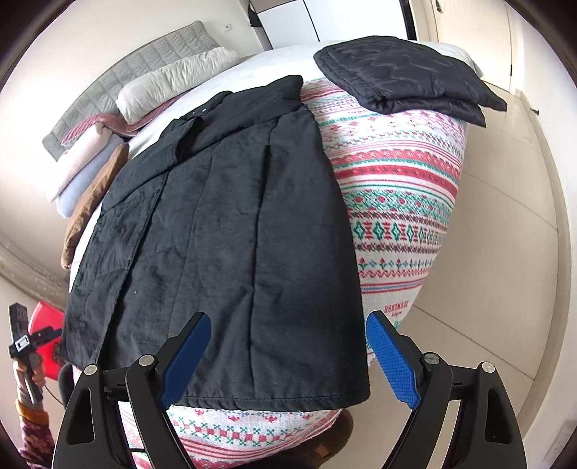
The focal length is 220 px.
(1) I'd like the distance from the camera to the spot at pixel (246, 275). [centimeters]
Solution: 17.1 centimeters
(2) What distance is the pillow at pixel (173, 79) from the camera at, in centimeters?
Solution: 99.2 centimeters
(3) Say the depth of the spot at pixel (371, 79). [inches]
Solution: 10.7 inches
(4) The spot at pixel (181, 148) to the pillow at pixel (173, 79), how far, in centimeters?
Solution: 122.9 centimeters
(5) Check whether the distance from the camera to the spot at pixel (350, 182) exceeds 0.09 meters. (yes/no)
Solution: Yes
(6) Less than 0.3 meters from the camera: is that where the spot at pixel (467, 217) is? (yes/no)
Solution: No
